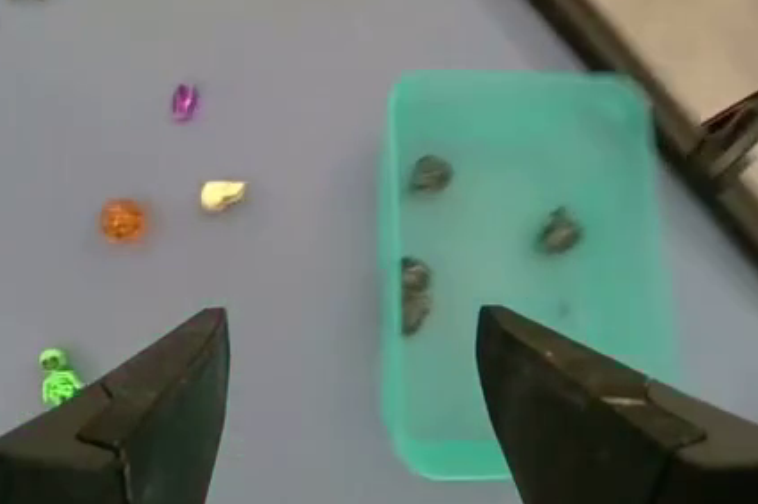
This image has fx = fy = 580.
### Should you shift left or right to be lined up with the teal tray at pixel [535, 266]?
The answer is right.

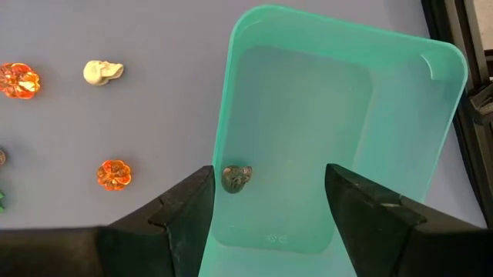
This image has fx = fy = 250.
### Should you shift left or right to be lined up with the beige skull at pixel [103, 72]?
The answer is left.

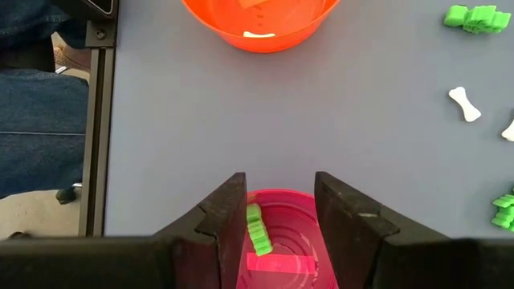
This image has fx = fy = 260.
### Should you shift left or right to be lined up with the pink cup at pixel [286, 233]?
The answer is right.

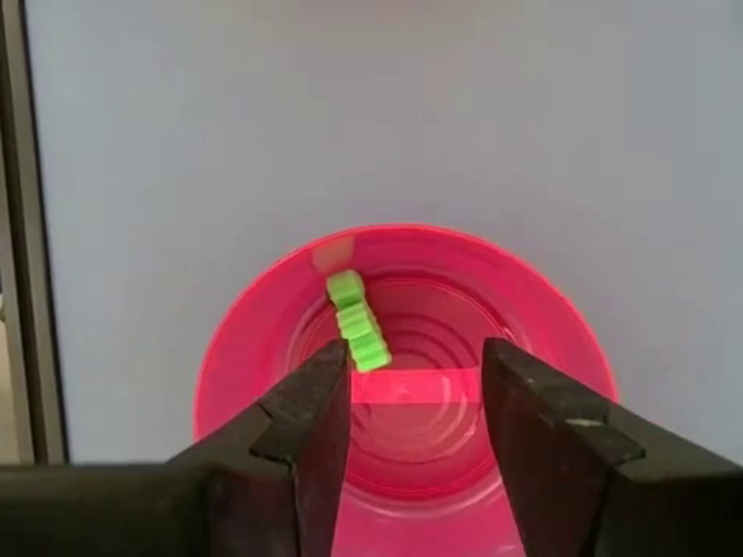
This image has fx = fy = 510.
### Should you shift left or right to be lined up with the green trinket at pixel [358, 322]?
The answer is left.

